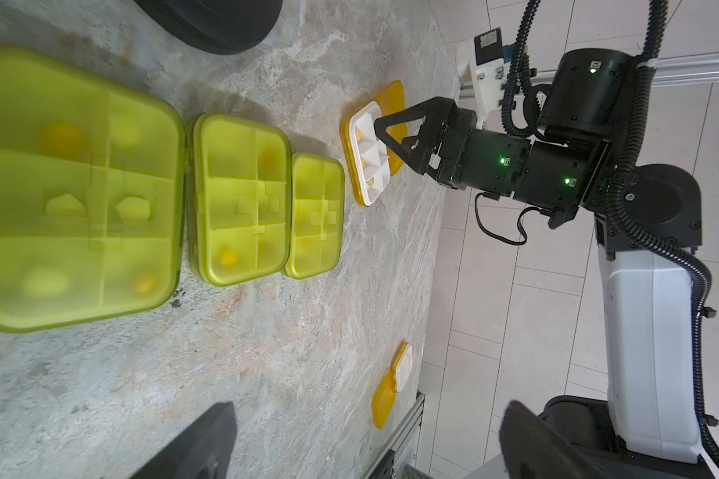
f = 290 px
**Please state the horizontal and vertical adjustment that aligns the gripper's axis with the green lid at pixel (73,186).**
left by 11 cm / up by 6 cm

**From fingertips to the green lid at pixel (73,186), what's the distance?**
14 cm

